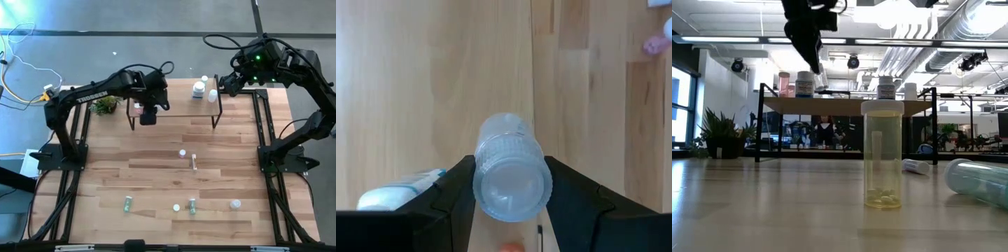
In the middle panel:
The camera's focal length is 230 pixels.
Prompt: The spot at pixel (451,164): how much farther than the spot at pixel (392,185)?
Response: 4.8 cm.

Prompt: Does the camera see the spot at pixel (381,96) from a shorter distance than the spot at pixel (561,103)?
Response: Yes.

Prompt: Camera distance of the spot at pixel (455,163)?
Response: 17.4 cm.

